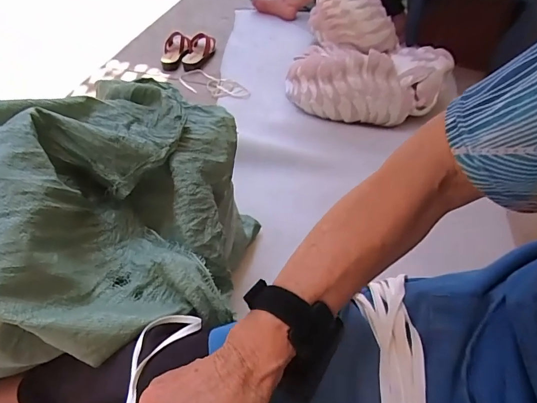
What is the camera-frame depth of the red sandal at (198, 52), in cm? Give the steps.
Edge pixels: (204, 33), (189, 71)
Actual size parallel to the image plane: about 15.5 cm
Size in the image = sqrt((204 - 189)^2 + (71 - 33)^2) = 41 px
Focal length: about 390 px
Distance = focal length * actual size / size in the image = 390 * 15.5 / 41 = 147.4 cm
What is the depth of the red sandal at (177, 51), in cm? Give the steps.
Edge pixels: (184, 34), (162, 70)
Actual size parallel to the image plane: about 15.8 cm
Size in the image = sqrt((184 - 162)^2 + (70 - 34)^2) = 42 px
Distance = focal length * actual size / size in the image = 390 * 15.8 / 42 = 146.7 cm
